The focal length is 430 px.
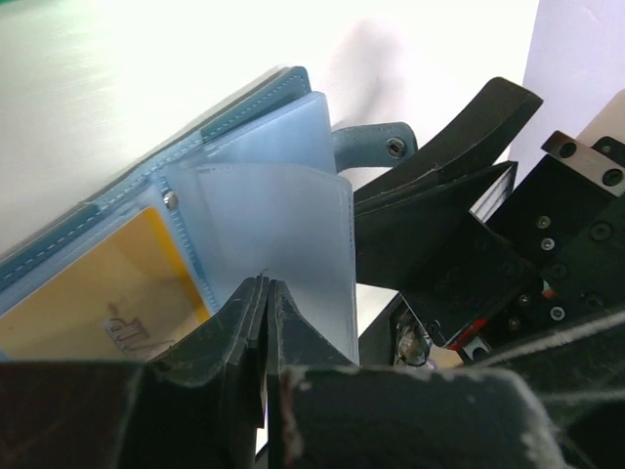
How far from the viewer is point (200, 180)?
0.448 ft

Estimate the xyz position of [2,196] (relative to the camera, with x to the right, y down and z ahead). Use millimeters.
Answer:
(-75, -9, 97)

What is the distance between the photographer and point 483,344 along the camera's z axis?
0.585ft

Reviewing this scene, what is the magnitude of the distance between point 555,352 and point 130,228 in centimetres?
12.2

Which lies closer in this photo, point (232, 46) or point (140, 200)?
point (140, 200)

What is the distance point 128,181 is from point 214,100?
0.142 ft

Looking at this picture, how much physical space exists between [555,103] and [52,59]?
0.62 meters

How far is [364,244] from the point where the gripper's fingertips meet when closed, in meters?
0.04

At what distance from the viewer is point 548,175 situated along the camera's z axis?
176mm

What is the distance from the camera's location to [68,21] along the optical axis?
9.9 centimetres

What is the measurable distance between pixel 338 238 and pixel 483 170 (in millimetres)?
75

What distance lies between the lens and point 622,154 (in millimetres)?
157

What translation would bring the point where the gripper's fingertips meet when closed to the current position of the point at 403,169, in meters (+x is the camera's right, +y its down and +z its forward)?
(0.052, -0.044, 0.026)

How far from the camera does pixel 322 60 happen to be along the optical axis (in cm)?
19.0

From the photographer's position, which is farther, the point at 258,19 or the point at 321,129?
the point at 321,129

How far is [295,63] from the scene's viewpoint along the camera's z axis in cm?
17.5

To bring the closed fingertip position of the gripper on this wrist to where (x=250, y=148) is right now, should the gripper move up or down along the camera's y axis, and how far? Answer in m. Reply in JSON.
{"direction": "up", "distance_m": 0.050}

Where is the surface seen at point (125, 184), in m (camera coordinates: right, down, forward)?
(-0.055, -0.015, 0.122)

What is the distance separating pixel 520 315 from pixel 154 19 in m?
0.17

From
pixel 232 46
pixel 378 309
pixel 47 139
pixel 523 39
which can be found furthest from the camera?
pixel 523 39

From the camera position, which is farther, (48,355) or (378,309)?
(378,309)

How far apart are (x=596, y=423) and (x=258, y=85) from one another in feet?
0.51

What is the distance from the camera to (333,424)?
0.03 m

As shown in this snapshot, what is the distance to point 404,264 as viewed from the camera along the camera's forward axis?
7.35 inches

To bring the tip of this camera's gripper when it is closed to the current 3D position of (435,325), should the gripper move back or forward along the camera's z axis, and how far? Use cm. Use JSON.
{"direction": "forward", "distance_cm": 3.9}

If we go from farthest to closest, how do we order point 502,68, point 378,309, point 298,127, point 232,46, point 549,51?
point 549,51
point 502,68
point 378,309
point 298,127
point 232,46

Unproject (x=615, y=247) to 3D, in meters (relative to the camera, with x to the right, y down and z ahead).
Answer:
(0.099, 0.004, 0.145)
